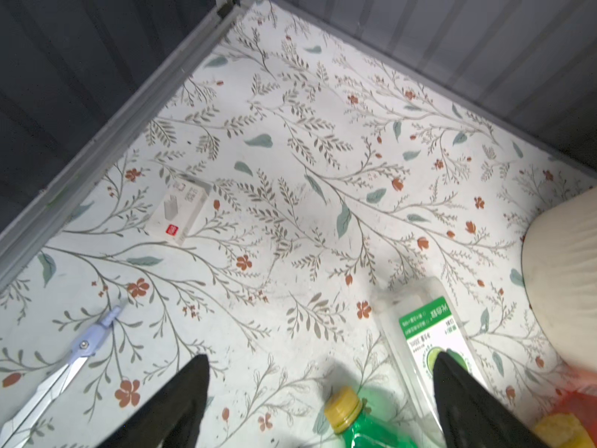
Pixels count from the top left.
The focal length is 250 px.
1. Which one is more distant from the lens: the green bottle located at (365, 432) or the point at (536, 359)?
the point at (536, 359)
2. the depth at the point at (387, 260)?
27.2 centimeters
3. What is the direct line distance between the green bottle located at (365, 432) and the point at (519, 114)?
49.0 centimeters
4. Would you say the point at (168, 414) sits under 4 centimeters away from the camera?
no
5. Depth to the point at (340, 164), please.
30.4 centimeters
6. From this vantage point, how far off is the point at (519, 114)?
38.5 centimeters
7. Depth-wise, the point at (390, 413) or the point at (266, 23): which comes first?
the point at (390, 413)
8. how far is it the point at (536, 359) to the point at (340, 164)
30.1 centimeters
